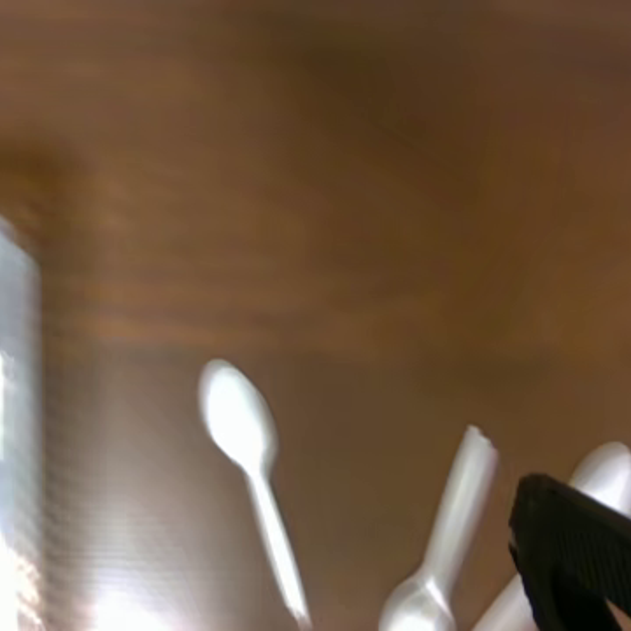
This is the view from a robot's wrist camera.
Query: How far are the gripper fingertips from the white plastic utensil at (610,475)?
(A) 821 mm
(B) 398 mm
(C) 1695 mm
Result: B
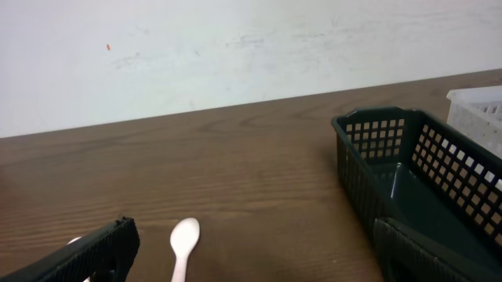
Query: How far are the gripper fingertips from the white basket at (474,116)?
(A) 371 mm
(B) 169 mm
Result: A
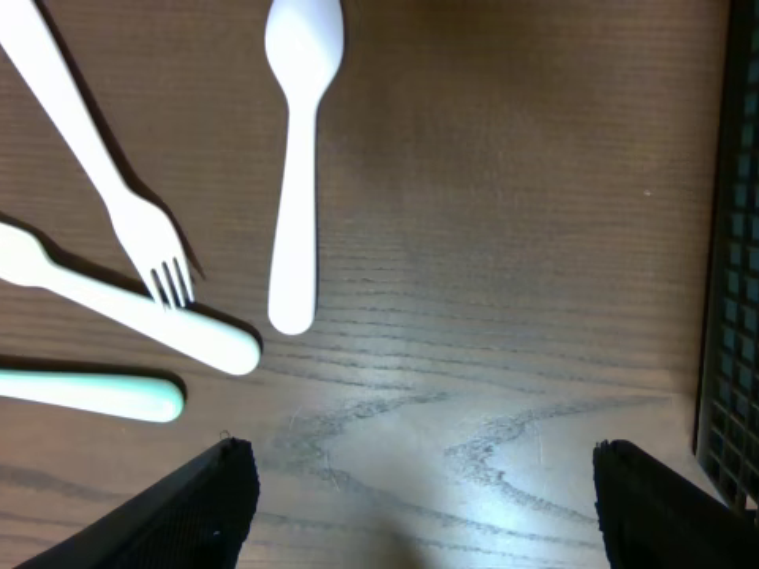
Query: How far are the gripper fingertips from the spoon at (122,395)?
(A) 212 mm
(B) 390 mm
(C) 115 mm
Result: A
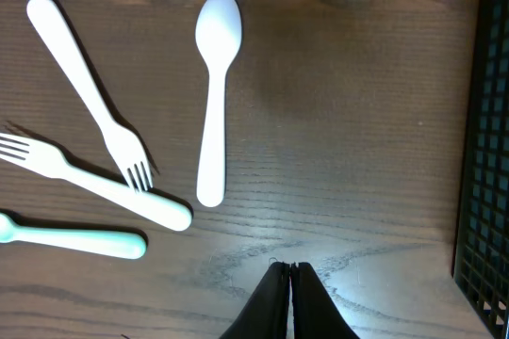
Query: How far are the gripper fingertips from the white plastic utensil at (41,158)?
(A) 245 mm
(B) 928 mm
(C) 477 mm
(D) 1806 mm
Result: A
